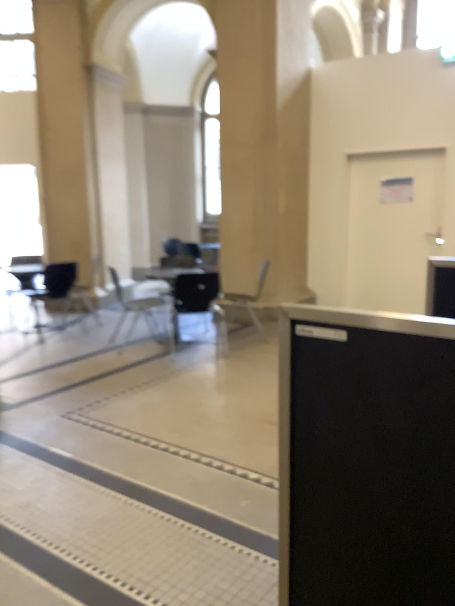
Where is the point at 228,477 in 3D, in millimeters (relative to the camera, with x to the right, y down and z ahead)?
(8, 904, 2799)

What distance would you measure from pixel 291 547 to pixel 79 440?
224cm

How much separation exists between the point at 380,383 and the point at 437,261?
1205 millimetres

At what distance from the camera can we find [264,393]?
159 inches

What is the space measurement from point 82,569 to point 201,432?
133cm

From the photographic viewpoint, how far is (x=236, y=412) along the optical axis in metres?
3.68

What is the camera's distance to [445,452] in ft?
3.47

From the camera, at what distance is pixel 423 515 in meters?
1.10

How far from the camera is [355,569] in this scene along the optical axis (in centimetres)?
122

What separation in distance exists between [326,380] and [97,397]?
10.2 ft

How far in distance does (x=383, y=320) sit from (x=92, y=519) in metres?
1.90

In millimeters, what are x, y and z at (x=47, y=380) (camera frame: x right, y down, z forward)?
(-1442, 621, 4339)

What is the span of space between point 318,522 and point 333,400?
306mm

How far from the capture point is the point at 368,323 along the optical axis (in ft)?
3.63

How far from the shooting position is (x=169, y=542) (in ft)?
7.47

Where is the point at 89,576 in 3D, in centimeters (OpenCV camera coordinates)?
(-53, 105, 208)

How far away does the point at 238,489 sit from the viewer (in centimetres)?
267

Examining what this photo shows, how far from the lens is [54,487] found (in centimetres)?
274
